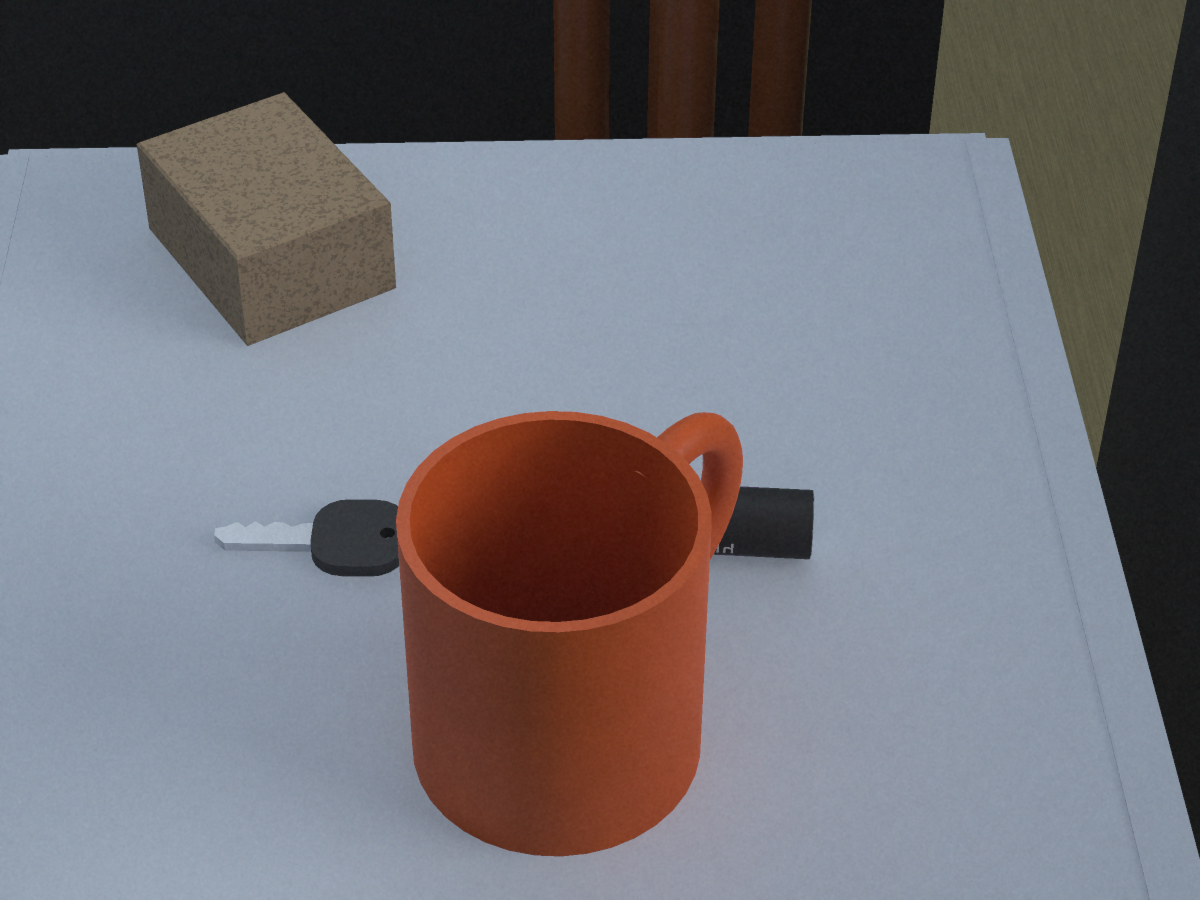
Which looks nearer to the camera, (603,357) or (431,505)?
(431,505)

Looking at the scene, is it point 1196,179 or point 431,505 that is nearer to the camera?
point 431,505

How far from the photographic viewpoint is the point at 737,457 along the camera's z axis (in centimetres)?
60.8

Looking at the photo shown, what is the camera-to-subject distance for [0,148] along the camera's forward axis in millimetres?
1400

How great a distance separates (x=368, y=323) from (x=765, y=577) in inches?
5.94

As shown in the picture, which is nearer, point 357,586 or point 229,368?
point 357,586

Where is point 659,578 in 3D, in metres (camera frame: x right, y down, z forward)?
(0.014, 0.031, 0.596)

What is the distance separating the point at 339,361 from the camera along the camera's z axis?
709 millimetres

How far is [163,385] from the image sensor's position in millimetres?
701

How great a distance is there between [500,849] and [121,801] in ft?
0.302

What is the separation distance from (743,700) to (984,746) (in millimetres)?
60

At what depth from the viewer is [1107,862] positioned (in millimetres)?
579

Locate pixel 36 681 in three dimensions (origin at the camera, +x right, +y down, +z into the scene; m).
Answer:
(-0.141, 0.058, 0.619)

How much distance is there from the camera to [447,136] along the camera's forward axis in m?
1.402

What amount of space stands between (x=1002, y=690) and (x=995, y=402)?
0.356 ft

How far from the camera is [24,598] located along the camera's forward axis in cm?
64.0

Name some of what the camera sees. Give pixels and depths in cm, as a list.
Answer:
- mug (565, 692): 54.1 cm
- box (267, 217): 70.4 cm

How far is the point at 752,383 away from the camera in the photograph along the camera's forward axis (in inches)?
27.67
